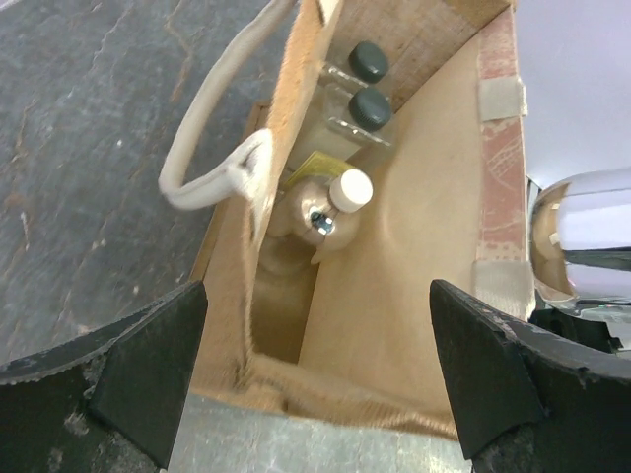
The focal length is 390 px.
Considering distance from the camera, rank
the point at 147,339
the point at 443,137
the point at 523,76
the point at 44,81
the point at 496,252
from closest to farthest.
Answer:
the point at 147,339
the point at 496,252
the point at 443,137
the point at 44,81
the point at 523,76

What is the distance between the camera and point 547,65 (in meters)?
0.570

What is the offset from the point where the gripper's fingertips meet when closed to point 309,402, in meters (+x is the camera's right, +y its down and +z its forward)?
(-0.003, 0.047, 0.003)

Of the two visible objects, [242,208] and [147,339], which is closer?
[147,339]

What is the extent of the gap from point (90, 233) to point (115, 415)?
12.35 inches

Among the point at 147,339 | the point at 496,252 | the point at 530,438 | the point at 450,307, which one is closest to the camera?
the point at 530,438

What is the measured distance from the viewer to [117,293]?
0.343 metres

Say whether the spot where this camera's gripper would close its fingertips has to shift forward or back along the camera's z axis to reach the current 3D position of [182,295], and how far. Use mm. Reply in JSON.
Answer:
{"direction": "back", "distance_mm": 24}

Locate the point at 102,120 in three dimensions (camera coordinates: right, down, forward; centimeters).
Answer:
(-22.2, -11.6, 38.4)

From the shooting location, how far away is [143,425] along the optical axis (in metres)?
0.096

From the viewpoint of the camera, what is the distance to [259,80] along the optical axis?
50.0 centimetres

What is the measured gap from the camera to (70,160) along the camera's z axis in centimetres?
35.8

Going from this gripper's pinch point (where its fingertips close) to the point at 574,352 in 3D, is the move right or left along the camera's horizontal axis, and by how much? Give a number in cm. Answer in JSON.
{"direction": "right", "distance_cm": 5.5}

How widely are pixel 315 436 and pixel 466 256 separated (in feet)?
0.826

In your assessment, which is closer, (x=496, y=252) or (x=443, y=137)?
(x=496, y=252)

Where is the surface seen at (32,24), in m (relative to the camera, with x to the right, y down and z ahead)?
(-0.290, -0.212, 0.382)

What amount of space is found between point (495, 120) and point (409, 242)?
114 mm

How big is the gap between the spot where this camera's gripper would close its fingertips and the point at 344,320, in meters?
0.207

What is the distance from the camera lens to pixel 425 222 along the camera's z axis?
0.297 meters

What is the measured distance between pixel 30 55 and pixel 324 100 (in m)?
0.298

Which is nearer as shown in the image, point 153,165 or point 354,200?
point 354,200

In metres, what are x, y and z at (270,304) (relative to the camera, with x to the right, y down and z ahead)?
(-0.054, 0.073, 0.408)

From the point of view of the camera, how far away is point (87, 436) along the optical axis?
0.241 feet

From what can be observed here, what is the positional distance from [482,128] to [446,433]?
0.228 metres

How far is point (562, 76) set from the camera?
57.4 centimetres

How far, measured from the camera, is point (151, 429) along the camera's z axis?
100mm

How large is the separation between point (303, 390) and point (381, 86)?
28.7cm
